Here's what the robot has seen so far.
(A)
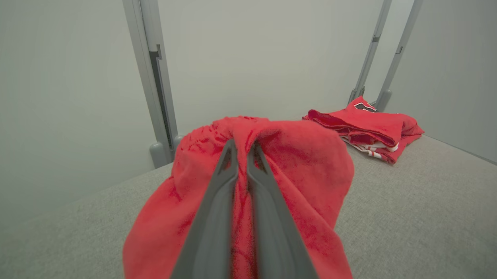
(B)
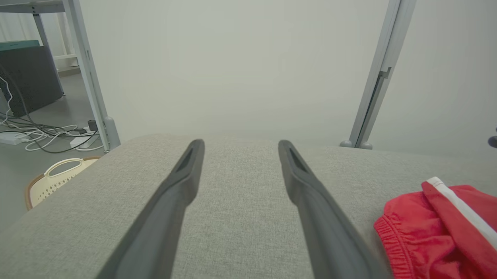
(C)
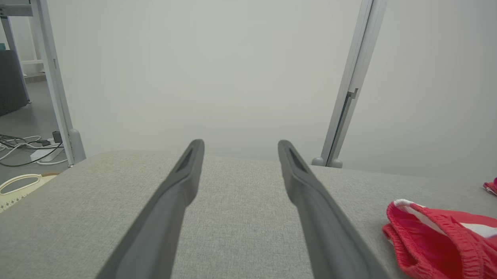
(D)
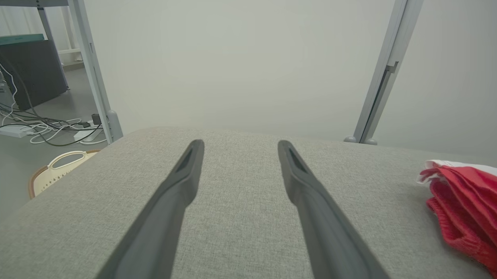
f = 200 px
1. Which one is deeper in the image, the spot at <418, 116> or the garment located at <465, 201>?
Between the garment located at <465, 201> and the spot at <418, 116>, the greater distance from the camera belongs to the spot at <418, 116>.
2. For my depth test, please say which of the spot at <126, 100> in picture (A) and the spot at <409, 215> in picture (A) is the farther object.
Of the spot at <126, 100> in picture (A) and the spot at <409, 215> in picture (A), the camera is farther from the spot at <126, 100> in picture (A).
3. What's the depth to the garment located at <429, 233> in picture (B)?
The range from the camera to the garment located at <429, 233> in picture (B) is 182 millimeters.
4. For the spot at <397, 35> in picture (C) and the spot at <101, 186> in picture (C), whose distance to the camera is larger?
As for the spot at <397, 35> in picture (C) and the spot at <101, 186> in picture (C), the farther away is the spot at <397, 35> in picture (C).
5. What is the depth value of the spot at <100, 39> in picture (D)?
The camera is separated from the spot at <100, 39> in picture (D) by 673 millimeters.
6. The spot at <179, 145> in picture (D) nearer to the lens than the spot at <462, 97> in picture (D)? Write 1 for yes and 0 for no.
1
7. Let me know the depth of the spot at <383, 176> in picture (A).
The estimated depth of the spot at <383, 176> in picture (A) from the camera is 293 millimeters.
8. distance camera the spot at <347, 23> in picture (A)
The distance between the lens and the spot at <347, 23> in picture (A) is 795 millimeters.
